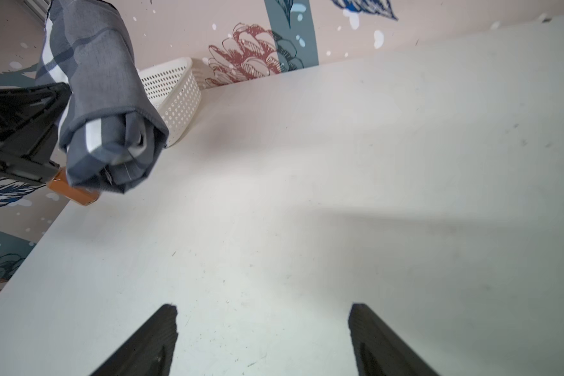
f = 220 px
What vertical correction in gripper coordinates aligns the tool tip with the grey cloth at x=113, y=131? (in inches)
Up: 1.8 inches.
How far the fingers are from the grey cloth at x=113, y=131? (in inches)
7.8 inches.
